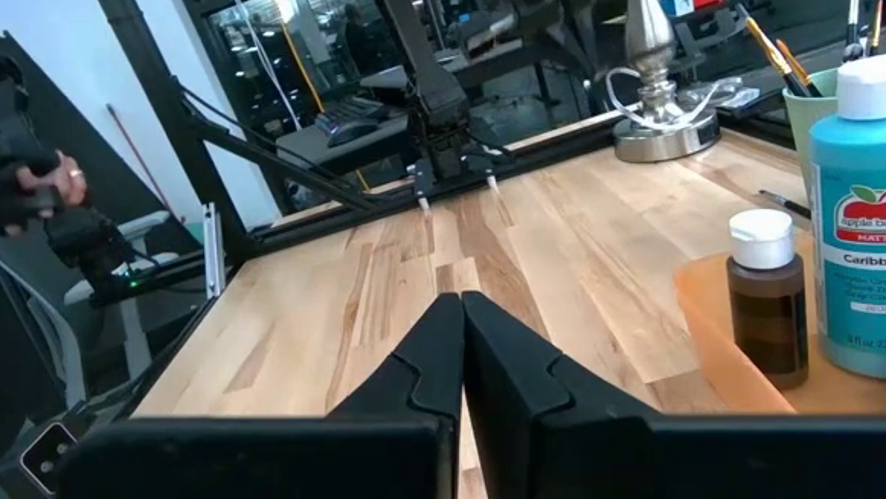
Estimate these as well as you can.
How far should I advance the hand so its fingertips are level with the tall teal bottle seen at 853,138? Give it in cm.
Something like 12.3 centimeters.

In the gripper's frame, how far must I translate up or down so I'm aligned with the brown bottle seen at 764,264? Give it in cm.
Shift 5.0 centimeters down.

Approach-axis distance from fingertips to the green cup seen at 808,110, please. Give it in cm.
About 27.2 centimeters along the axis.

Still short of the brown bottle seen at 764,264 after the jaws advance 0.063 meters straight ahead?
yes

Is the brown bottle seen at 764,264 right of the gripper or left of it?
My answer: right.

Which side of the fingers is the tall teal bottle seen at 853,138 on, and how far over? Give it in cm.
Looks like 18.2 centimeters right.

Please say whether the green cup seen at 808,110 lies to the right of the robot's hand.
yes

